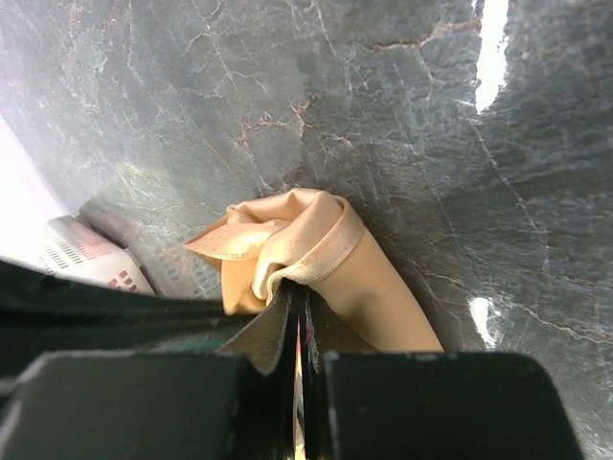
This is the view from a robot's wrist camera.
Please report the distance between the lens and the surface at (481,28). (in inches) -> 2.6 inches
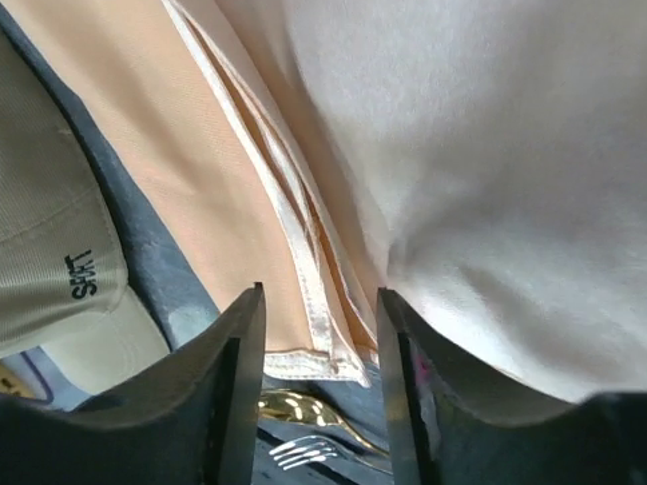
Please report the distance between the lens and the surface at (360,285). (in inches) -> 6.6 inches
